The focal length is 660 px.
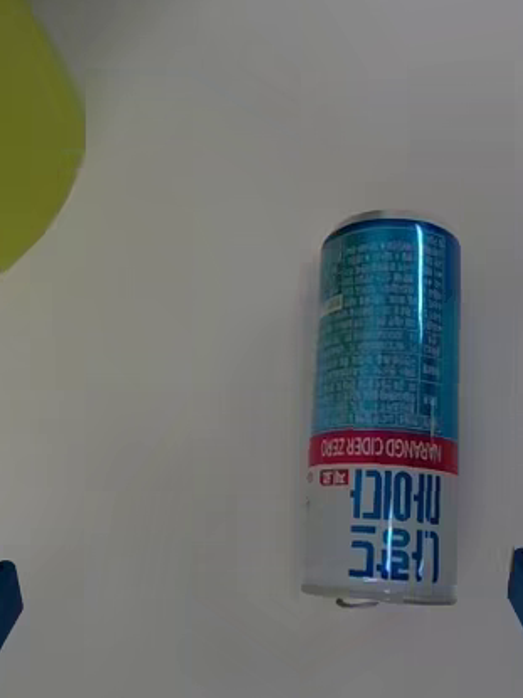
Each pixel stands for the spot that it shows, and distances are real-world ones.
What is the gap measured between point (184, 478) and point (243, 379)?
4.8cm

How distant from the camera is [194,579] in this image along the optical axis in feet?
0.841

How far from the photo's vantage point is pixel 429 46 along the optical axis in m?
0.311

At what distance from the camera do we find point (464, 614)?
228mm

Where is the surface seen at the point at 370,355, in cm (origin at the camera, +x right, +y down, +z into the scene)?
(3.6, 0.2, 22.0)

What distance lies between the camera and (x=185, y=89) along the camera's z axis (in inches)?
13.09

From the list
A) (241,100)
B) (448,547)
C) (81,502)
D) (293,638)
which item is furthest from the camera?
(241,100)

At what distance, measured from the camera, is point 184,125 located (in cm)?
32.7

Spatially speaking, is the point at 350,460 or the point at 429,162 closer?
the point at 350,460

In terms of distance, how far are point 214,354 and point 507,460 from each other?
0.413 feet

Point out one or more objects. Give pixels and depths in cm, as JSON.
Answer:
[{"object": "can", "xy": [382, 426], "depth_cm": 21.2}]

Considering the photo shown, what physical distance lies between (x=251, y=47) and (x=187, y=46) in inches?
1.33

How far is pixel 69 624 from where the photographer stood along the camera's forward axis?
263 millimetres

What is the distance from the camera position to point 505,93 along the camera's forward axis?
29.4 cm

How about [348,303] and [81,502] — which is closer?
[348,303]

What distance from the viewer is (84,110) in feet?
1.121

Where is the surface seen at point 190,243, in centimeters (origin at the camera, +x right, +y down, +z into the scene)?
(-3.2, -4.8, 30.5)

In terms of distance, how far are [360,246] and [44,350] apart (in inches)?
6.19
